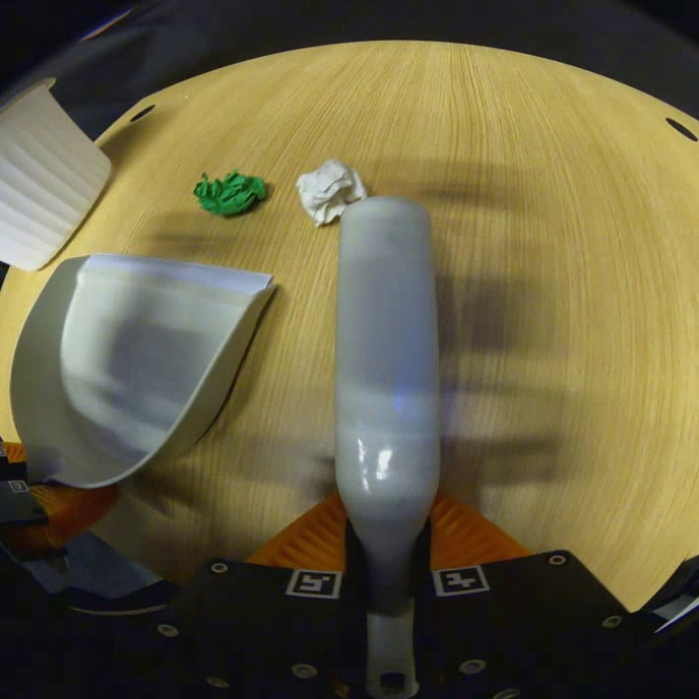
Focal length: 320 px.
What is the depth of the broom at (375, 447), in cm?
10.8
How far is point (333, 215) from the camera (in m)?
0.173
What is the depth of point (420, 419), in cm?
10.3
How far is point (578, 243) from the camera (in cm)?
16.0
